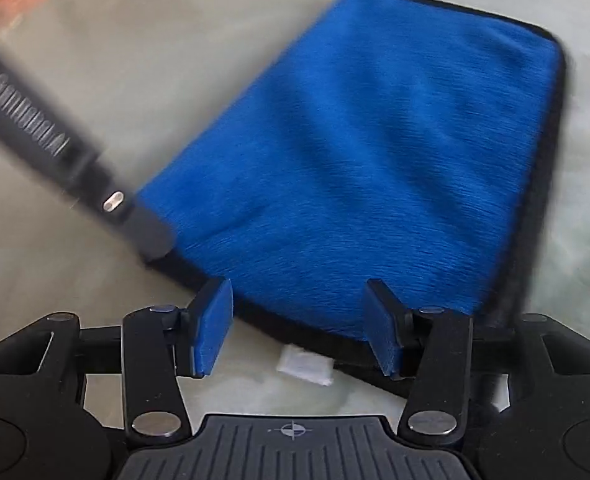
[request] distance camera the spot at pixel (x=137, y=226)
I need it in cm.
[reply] 18.7 centimetres
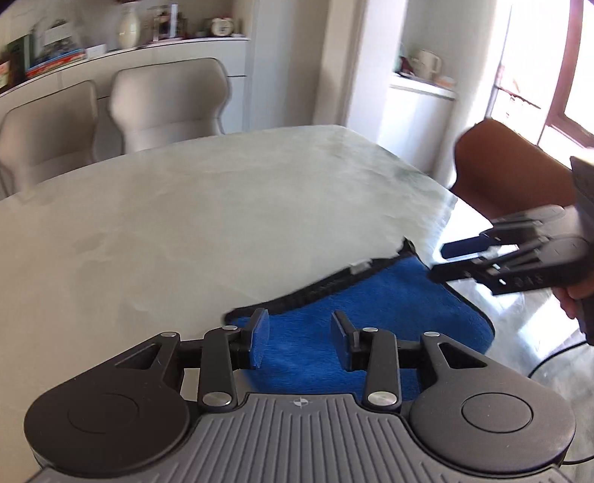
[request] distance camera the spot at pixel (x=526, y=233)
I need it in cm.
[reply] 18.1 centimetres
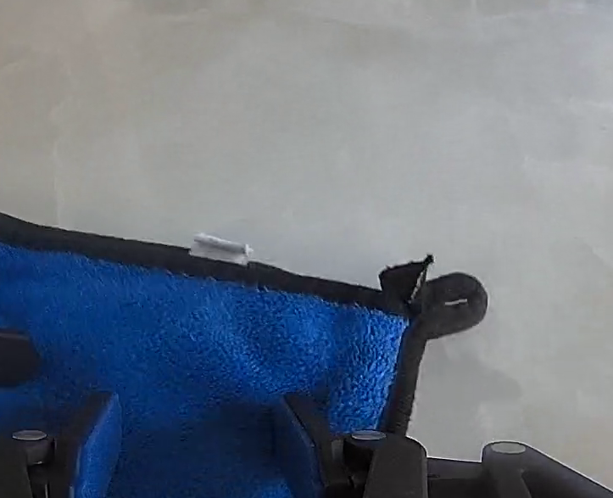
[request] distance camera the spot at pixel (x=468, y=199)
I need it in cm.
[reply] 26.3 centimetres
